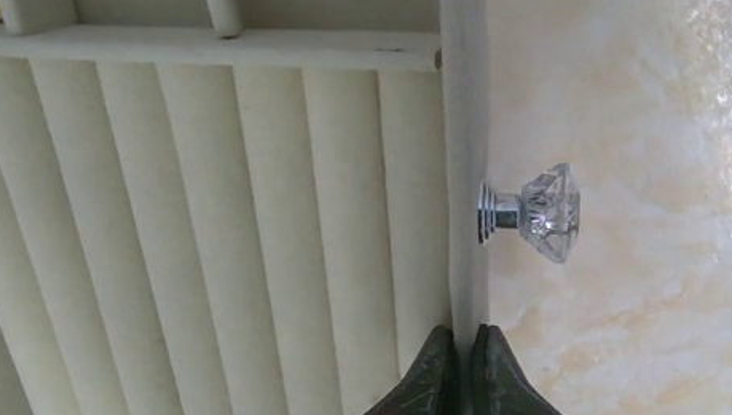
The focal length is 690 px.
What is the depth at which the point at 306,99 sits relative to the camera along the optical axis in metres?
0.15

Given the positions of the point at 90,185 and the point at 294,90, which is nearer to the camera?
the point at 294,90

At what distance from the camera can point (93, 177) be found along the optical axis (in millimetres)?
172

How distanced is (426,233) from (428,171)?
14mm

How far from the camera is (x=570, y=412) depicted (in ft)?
0.86

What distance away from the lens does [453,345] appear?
12.8cm

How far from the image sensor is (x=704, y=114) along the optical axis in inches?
7.99

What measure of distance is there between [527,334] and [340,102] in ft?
0.46

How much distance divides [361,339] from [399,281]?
0.063 feet

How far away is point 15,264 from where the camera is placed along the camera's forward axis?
0.19m

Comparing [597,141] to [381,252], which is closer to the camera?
[381,252]

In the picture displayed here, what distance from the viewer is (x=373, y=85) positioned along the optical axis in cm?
14.2

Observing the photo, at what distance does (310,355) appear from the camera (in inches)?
6.77

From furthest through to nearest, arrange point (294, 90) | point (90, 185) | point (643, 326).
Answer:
point (643, 326), point (90, 185), point (294, 90)

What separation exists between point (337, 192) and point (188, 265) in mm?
43

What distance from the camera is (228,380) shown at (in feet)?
0.60

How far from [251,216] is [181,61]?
3.6 cm

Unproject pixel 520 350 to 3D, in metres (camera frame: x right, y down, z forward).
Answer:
(0.059, 0.054, 0.254)

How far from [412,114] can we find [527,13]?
0.08 metres

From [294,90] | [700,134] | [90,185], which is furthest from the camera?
[700,134]

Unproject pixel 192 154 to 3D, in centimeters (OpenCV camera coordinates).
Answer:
(-3.7, -1.1, 16.0)

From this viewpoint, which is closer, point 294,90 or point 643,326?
point 294,90

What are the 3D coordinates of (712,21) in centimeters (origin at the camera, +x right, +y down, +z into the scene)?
(10.2, -5.5, 19.2)
